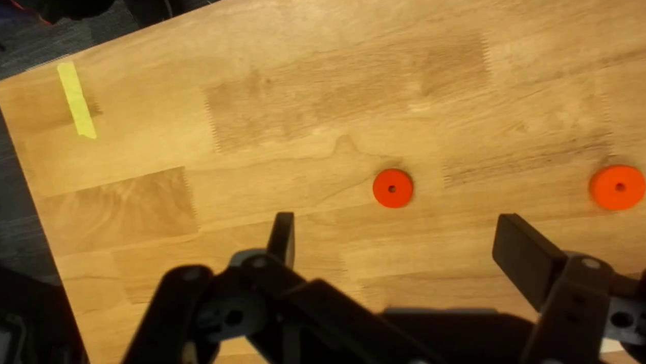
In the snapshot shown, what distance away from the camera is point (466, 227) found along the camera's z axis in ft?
1.151

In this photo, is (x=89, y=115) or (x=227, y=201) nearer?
(x=227, y=201)

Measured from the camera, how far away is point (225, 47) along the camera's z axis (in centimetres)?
37.9

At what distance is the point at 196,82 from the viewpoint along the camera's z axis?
1.296 feet

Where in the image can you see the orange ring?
[617,187]

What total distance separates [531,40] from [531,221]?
155 mm

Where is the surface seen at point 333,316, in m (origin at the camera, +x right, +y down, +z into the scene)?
(0.002, 0.030, 0.084)

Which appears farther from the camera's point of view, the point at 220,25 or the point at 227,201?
the point at 227,201

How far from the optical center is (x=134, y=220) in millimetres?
451

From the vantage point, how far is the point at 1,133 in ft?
4.983

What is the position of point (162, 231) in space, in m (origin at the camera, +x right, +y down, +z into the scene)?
(-0.190, 0.059, 0.444)

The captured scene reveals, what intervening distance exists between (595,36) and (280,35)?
26.7cm

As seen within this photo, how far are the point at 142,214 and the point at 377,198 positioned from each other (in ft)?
0.924

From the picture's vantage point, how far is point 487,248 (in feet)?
1.147

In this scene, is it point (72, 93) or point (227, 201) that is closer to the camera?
point (227, 201)

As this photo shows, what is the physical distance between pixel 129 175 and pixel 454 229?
0.365 m

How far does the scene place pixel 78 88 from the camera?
43.5 centimetres

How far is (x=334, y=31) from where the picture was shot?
349 mm

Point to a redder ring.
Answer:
(392,188)
